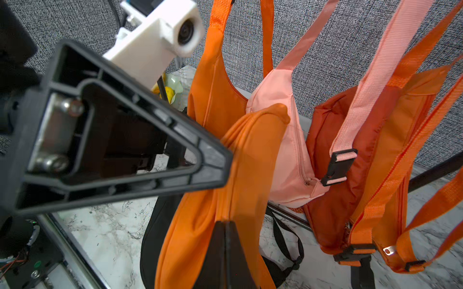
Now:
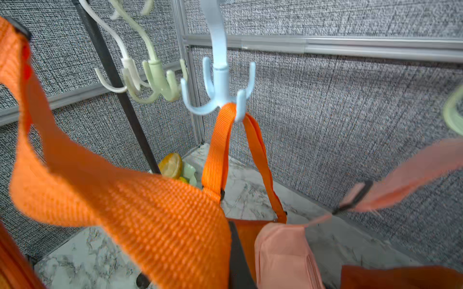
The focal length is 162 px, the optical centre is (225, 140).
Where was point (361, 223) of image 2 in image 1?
hidden
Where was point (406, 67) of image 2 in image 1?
out of view
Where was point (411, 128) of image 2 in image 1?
[376, 19]
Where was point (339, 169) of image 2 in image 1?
[313, 74]
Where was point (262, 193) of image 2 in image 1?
hidden
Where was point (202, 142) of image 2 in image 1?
[183, 65]
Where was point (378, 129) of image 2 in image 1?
[351, 24]
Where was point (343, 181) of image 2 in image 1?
[315, 86]
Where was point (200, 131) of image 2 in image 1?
hidden
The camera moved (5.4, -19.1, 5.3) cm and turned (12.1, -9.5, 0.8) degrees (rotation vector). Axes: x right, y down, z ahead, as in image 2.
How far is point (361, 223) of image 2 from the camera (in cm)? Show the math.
Same point in image 1: hidden, so can't triangulate
Depth ≈ 52.1 cm
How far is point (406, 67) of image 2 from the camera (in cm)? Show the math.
Same point in image 1: out of view, so can't triangulate
Depth ≈ 32.1 cm
